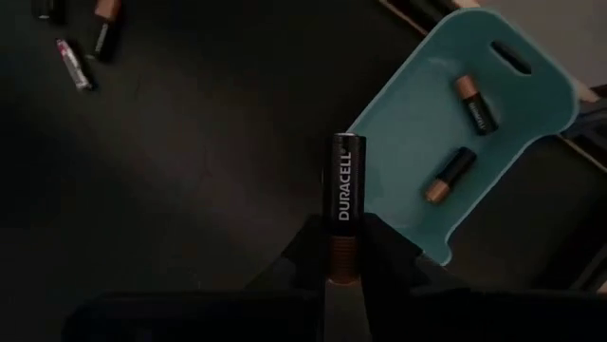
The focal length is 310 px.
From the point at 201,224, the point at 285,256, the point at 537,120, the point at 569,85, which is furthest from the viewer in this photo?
the point at 201,224

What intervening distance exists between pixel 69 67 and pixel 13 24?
0.06 meters

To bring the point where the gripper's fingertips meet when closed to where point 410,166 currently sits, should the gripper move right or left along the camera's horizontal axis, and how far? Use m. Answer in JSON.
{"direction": "right", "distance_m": 0.073}

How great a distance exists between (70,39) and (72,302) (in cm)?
22.7

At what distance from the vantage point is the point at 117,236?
266 millimetres

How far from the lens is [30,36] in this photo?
25.5 cm

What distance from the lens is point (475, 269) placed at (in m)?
0.26

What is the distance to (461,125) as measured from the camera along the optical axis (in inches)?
9.74

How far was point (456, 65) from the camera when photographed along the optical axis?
0.791 ft

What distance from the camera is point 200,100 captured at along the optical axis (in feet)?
0.84

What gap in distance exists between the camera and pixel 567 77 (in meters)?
0.19

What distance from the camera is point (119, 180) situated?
0.26m

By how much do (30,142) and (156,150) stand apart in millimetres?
109

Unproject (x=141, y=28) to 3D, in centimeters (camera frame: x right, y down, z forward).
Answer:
(-13.6, -11.9, 25.3)

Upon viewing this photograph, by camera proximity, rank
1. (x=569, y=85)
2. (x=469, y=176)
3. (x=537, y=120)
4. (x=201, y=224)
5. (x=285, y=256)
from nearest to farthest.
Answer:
1. (x=285, y=256)
2. (x=569, y=85)
3. (x=537, y=120)
4. (x=469, y=176)
5. (x=201, y=224)

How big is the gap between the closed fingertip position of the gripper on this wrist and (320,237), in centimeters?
2.7

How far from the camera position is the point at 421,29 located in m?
0.24

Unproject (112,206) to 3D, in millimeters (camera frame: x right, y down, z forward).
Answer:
(-168, 29, 264)

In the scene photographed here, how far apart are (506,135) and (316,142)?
0.473 feet

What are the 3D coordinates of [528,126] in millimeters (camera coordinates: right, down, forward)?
(156, -32, 216)

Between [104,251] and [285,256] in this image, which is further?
[104,251]

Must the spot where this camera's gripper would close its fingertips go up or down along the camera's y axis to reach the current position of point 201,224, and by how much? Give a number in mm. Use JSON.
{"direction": "down", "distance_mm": 26}

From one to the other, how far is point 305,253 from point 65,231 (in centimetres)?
28.6

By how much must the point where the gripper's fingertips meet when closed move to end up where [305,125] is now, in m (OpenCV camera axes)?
(-0.011, -0.057, 0.146)

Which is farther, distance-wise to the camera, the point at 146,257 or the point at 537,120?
the point at 146,257

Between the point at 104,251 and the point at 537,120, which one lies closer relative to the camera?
the point at 537,120

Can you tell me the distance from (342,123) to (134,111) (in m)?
0.17
